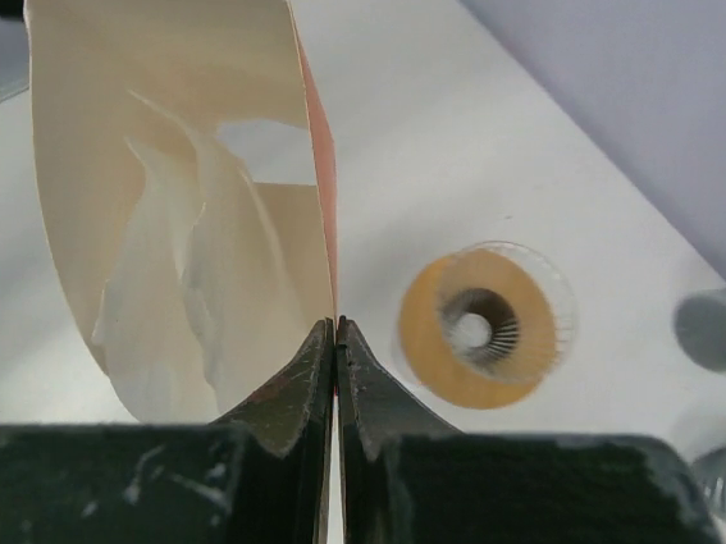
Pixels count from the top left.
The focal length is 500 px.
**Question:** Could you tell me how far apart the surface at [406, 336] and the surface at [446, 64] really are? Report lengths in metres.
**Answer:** Straight line: 0.405 metres.

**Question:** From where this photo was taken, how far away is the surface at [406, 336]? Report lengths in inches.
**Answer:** It's roughly 14.5 inches from the lens.

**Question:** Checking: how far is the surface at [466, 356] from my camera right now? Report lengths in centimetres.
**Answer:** Roughly 36.8 centimetres from the viewpoint.

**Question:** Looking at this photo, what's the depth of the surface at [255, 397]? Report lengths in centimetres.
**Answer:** Its depth is about 8.8 centimetres.

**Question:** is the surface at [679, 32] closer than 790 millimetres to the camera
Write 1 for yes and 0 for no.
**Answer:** 1

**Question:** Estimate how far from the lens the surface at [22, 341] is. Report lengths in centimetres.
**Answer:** That's 45.9 centimetres.

